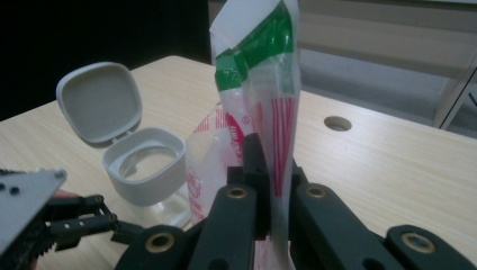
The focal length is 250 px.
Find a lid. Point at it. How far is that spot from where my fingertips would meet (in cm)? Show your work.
Where the fingertips would meet: pixel (257, 149), depth ≈ 11.2 cm
Lid: pixel (98, 98), depth ≈ 24.3 cm
Forward = object depth - fingertip depth = 24.3 - 11.2 = 13.1 cm
Right of the fingertips ≈ -14.8 cm
Down from the fingertips ≈ -4.3 cm
Distance = √(forward² + right² + down²) = √(13.1² + (-14.8)² + (-4.3)²) = 20.2 cm
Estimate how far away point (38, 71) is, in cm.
96.6
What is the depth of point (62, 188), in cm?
34.1
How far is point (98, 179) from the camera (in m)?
0.354
